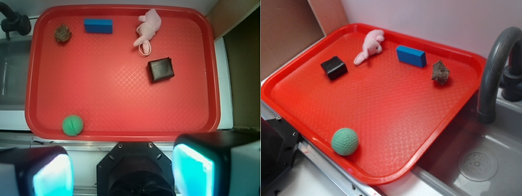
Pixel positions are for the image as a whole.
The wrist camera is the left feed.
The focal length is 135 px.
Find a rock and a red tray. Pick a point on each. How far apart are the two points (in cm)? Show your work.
Rock: pixel (63, 33), depth ≈ 30.5 cm
Red tray: pixel (122, 106), depth ≈ 31.3 cm
Offset in the image plane ≈ 21.9 cm
Depth offset = 31.3 - 30.5 = 0.8 cm
Total distance = sqrt(offset in the image plane^2 + depth offset^2) = sqrt(21.9^2 + 0.8^2) = 21.9 cm
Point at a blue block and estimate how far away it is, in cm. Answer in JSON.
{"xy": [98, 25], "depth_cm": 30.7}
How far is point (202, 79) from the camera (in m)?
0.323
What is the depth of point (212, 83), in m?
0.311
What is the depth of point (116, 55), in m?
0.323
